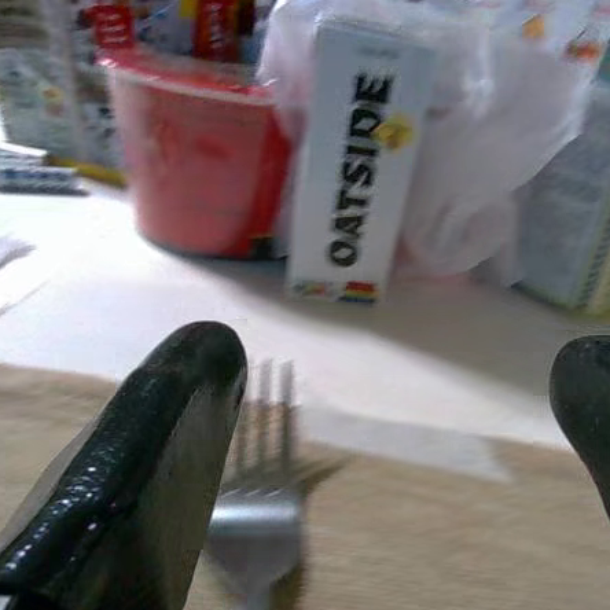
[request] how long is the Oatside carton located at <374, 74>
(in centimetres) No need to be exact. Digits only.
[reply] 11
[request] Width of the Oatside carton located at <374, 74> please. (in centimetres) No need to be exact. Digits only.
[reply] 5
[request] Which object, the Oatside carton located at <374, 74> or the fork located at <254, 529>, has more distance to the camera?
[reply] Oatside carton
